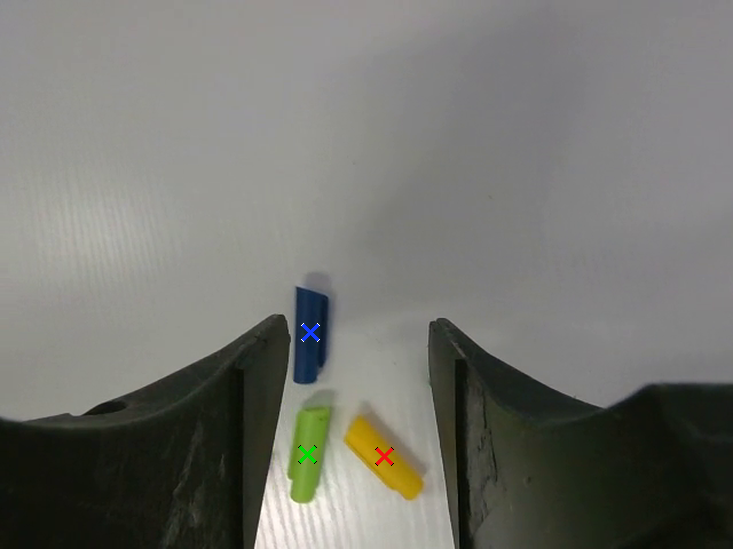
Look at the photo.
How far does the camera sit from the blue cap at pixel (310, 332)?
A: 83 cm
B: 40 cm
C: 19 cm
C
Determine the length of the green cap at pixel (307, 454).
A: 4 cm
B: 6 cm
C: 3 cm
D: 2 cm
A
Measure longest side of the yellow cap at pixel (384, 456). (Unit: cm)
4 cm
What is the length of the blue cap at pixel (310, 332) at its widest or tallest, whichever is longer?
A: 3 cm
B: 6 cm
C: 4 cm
C
